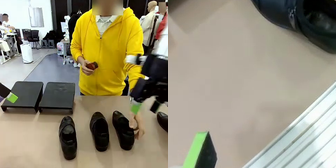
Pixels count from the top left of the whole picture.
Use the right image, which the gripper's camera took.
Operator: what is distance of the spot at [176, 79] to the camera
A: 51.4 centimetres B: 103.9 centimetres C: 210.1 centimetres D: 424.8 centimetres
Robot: A
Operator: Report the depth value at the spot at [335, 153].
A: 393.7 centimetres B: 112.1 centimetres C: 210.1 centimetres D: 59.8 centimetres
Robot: D
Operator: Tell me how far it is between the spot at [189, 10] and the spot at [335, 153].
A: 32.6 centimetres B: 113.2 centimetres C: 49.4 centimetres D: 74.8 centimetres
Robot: C
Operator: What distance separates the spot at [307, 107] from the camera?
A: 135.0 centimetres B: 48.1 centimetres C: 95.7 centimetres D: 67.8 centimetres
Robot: B
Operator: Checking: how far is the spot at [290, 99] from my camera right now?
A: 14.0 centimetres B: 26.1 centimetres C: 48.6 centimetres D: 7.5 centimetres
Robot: C
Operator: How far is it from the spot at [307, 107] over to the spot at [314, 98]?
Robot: 2.2 centimetres
